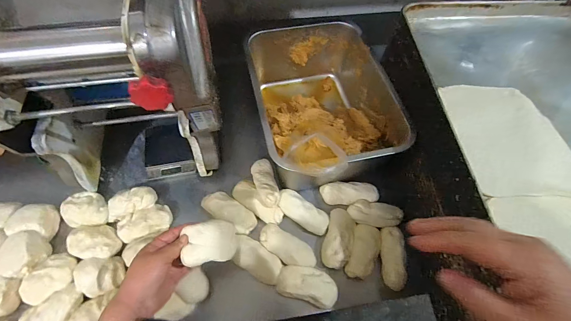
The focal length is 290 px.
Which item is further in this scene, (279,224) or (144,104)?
(279,224)

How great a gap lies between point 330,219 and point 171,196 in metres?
0.32

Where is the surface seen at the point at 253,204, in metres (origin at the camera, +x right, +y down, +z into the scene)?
(-0.061, 0.084, 0.554)

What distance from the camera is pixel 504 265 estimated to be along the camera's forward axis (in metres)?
0.20

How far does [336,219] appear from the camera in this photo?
55.8cm

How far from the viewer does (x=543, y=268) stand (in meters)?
0.20

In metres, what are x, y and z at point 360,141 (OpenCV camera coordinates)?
(0.142, -0.037, 0.551)

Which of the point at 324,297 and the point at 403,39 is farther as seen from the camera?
the point at 403,39

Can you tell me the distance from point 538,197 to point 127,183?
0.71m

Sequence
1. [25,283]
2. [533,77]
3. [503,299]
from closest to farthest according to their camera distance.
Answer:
[503,299]
[25,283]
[533,77]

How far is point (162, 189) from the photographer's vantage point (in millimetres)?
596

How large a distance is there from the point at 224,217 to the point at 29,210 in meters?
0.35

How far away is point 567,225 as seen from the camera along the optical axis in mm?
391

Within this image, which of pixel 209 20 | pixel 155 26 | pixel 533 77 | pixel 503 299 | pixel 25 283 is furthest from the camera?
pixel 209 20

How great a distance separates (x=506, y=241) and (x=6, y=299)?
26.62 inches

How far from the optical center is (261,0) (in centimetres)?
84.8

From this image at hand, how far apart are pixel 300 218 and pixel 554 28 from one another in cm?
61.9

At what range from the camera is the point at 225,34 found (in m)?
0.88

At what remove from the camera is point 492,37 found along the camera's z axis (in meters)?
0.56

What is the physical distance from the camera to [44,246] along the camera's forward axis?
0.51 meters

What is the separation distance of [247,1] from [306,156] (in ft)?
1.91

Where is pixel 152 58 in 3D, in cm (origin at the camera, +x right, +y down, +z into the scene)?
(-14.8, -11.3, 31.7)
